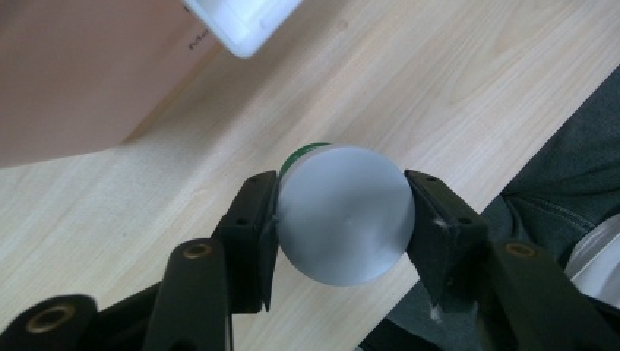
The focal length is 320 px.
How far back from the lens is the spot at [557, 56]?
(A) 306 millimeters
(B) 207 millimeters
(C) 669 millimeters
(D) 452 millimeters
B
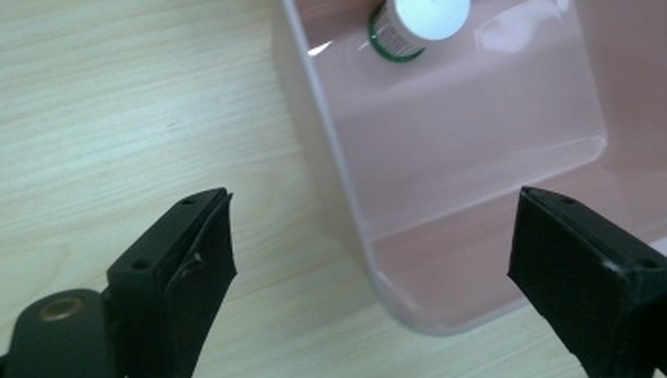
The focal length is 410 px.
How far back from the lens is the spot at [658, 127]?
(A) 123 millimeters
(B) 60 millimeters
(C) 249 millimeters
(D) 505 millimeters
C
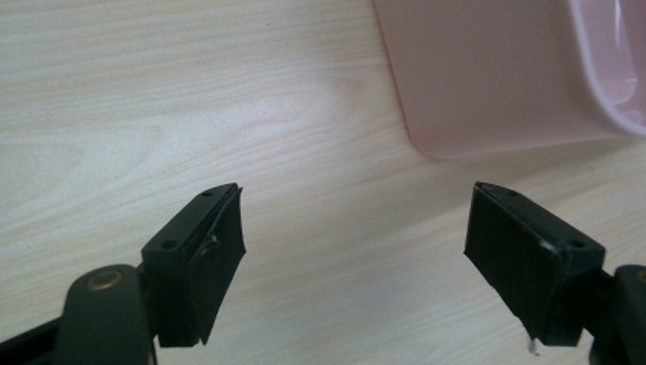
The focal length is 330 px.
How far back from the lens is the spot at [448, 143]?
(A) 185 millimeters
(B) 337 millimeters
A
